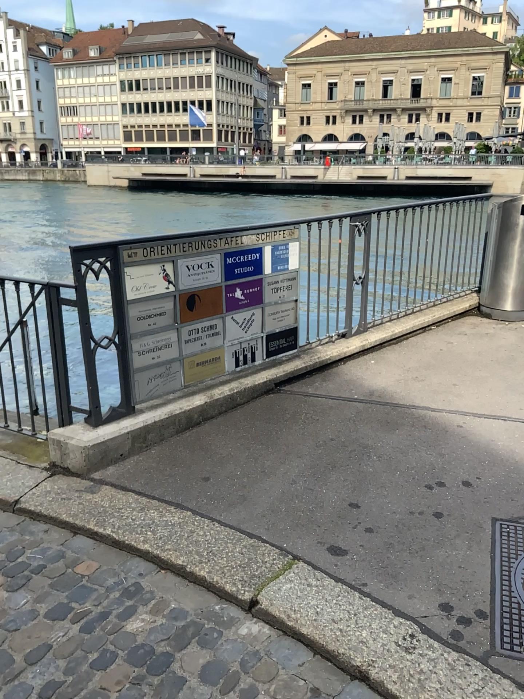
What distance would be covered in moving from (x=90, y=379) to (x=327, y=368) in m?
1.88

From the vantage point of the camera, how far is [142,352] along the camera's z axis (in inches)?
132

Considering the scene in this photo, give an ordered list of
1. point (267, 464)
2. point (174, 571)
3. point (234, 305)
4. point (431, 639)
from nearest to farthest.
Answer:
point (431, 639), point (174, 571), point (267, 464), point (234, 305)

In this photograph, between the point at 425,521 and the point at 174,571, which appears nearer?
the point at 174,571

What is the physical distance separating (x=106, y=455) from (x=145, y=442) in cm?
23

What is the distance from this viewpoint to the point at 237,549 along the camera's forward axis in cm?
248

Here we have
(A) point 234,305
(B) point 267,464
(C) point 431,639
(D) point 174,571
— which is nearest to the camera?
(C) point 431,639

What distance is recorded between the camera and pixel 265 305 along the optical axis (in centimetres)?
396

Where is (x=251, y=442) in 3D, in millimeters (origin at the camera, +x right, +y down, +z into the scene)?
(-56, 573, 3328)

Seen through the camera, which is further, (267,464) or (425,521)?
(267,464)

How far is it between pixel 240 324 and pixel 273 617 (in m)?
2.04

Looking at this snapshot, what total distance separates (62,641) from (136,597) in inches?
12.2

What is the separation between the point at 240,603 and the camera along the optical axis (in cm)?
223

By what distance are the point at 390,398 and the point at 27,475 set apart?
224 centimetres

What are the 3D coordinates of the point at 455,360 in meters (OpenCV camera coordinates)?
(1.49, 0.14, 4.45)

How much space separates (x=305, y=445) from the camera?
10.8ft

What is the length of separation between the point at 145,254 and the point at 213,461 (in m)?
1.19

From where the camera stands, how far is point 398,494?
281 centimetres

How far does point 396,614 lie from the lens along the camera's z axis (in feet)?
6.87

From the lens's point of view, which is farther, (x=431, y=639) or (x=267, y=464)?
(x=267, y=464)

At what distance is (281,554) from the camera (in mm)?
2436

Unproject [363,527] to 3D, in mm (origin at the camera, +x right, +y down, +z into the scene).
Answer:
(452, 820, 2586)

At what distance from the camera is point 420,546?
96.3 inches
